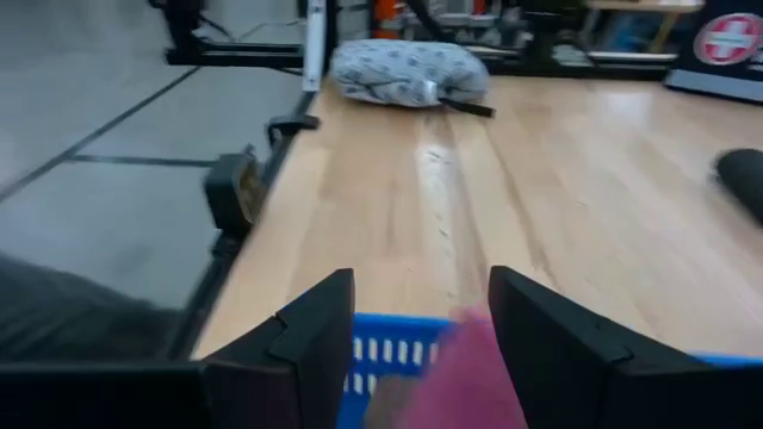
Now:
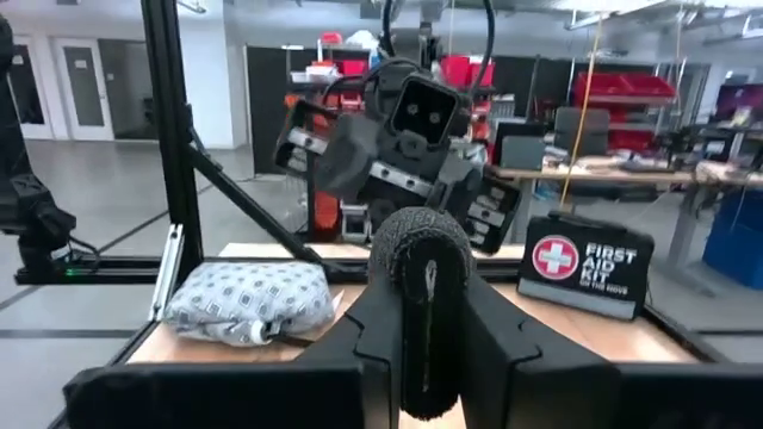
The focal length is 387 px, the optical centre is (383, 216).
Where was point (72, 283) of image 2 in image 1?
[215, 64]
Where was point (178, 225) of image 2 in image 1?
[320, 0]
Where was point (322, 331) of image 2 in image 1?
[479, 102]
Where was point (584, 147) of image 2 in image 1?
out of view
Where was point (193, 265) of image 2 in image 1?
[334, 45]
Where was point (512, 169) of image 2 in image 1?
[608, 0]
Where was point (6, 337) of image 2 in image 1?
[108, 163]
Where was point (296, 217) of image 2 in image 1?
hidden
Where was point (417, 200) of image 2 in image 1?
out of view
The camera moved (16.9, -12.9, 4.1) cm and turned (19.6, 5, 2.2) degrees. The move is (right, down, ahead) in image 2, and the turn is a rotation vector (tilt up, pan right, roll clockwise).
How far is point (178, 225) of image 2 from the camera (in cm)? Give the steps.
In image 1: (320, 0)
Lens distortion: small
With the camera's turn undone = (320, 0) rotated by (-19.6, -5, -2.2) degrees = (289, 151)
Parallax in x = 289 - 178 = 111 px
Pixels from centre = 289 - 383 = -94 px
Depth = (focal length · move right - pixels from centre · move ahead) / parallax = (387 · 16.9 - (-94) · 4.1) / 111 = (6540.3 - (-385.4)) / 111 = 6925.7 / 111 = 62.4 cm
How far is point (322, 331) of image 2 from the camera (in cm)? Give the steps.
In image 1: (479, 102)
Lens distortion: small
With the camera's turn undone = (479, 102) rotated by (-19.6, -5, -2.2) degrees = (439, 236)
Parallax in x = 439 - 322 = 117 px
Pixels from centre = 439 - 383 = 56 px
Depth = (focal length · move right - pixels from centre · move ahead) / parallax = (387 · 16.9 - 56 · 4.1) / 117 = (6540.3 - 229.6) / 117 = 6310.7 / 117 = 53.9 cm
